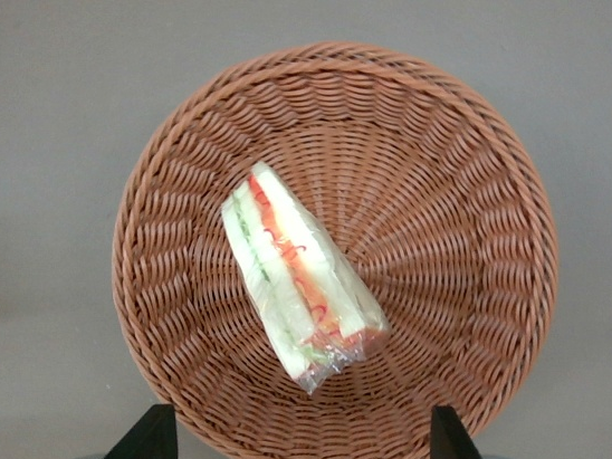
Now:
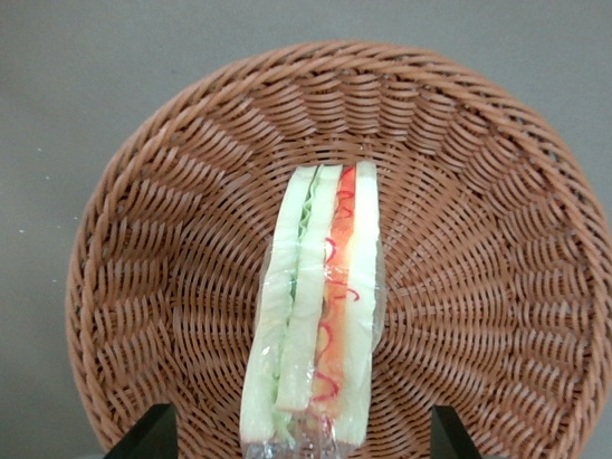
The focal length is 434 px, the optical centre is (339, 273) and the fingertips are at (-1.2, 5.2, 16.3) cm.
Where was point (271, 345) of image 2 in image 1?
[271, 314]
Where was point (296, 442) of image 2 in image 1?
[326, 356]
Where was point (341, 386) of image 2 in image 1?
[326, 303]
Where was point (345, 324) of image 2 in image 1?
[306, 268]
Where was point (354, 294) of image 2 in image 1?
[302, 247]
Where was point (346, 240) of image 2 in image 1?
[274, 220]
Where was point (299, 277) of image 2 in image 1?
[264, 265]
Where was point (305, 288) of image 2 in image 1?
[271, 269]
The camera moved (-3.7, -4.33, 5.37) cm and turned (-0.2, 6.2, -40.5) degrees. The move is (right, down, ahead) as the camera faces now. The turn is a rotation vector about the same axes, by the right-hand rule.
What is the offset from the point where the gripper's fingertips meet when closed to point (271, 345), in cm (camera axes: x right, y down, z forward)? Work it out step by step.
Same point in image 1: (271, 314)
Lens distortion: small
Without the rotation = (271, 314) rotated by (0.2, -6.2, 40.5) degrees = (216, 242)
Disparity in y = 242 - 345 = -103 px
Pixels from centre = 242 - 273 = -31 px
Depth = (focal length × move down - pixels from centre × move ahead) / disparity = (434 × (-4.33) - (-31) × 5.37) / (-103) = (-1879.22 - (-166.47)) / (-103) = -1712.75 / (-103) = 16.6 cm
Right of the camera = (x - centre x) × depth / focal length = (271 - 339) × 16.6 / 434 = -2.6 cm
Down from the camera = (y - centre y) × depth / focal length = (345 - 273) × 16.6 / 434 = 2.8 cm
From the fingertips = (right, down, depth) - fingertips = (-2.6, 2.8, 16.6) - (-1.2, 5.2, 16.3) = (-1.4, -2.4, 0.3) cm
If I closed now, would that point be between the fingertips? no
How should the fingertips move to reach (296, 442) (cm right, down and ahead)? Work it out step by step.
Same point in image 1: (326, 356)
Lens distortion: small
Without the rotation = (326, 356) rotated by (0.2, -6.2, 40.5) degrees = (231, 311)
Disparity in y = 311 - 442 = -131 px
Pixels from centre = 311 - 273 = 38 px
Depth = (focal length × move down - pixels from centre × move ahead) / disparity = (434 × (-4.33) - 38 × 5.37) / (-131) = (-1879.22 - 204.06) / (-131) = -2083.28 / (-131) = 15.9 cm
Right of the camera = (x - centre x) × depth / focal length = (296 - 339) × 15.9 / 434 = -1.6 cm
Down from the camera = (y - centre y) × depth / focal length = (442 - 273) × 15.9 / 434 = 6.2 cm
From the fingertips = (right, down, depth) - fingertips = (-1.6, 6.2, 15.9) - (-1.2, 5.2, 16.3) = (-0.4, 1.0, -0.4) cm
If I closed now, would that point be between the fingertips? yes
